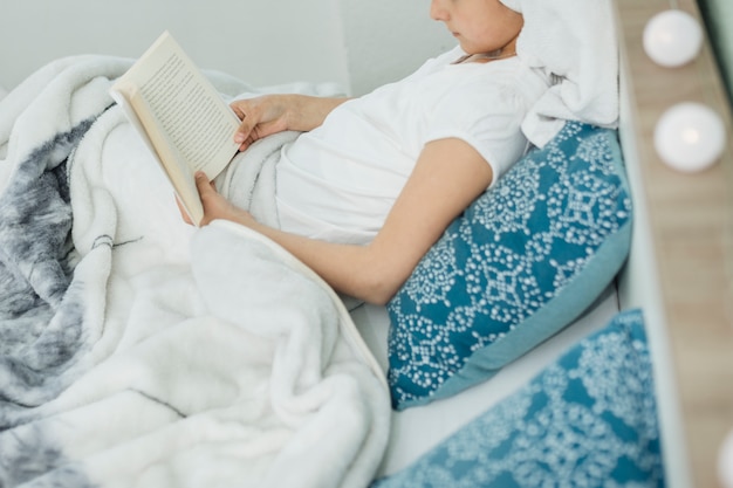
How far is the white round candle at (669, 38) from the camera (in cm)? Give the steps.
Edges: (642, 38), (702, 38)
True size: about 6.4 cm
Size in the image = 702 - 642 = 60 px
Focal length: about 900 px
Distance from the camera = focal length * true size / size in the image = 900 * 6.4 / 60 = 96.0 cm
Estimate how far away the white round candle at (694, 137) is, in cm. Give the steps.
Edges: (653, 137), (725, 137)
True size: about 6.6 cm
Size in the image = 725 - 653 = 72 px
Distance from the camera = focal length * true size / size in the image = 900 * 6.6 / 72 = 82.5 cm
